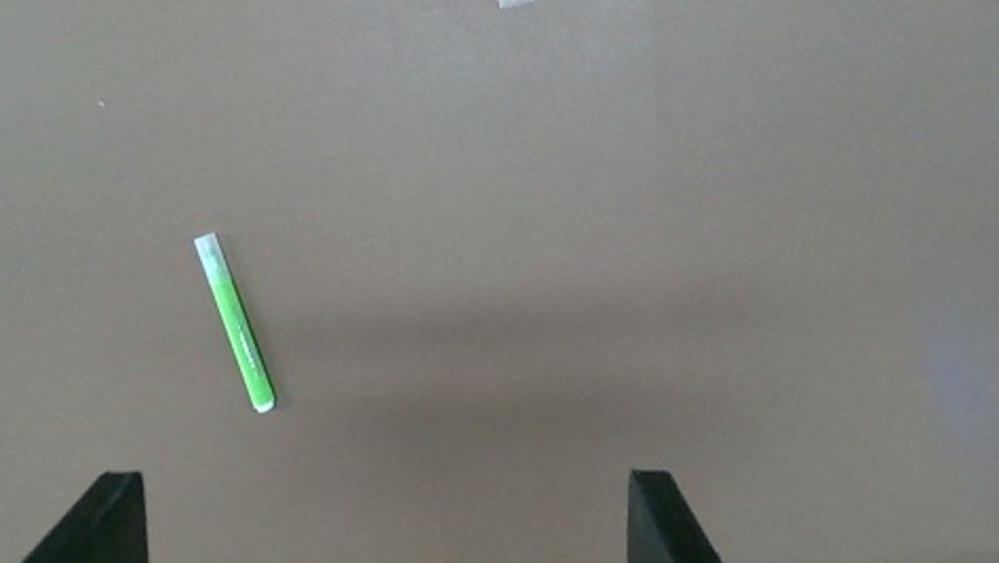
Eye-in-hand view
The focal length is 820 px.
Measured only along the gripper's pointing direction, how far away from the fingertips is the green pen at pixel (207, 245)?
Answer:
Approximately 408 mm.
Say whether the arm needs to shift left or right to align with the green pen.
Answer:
Left.
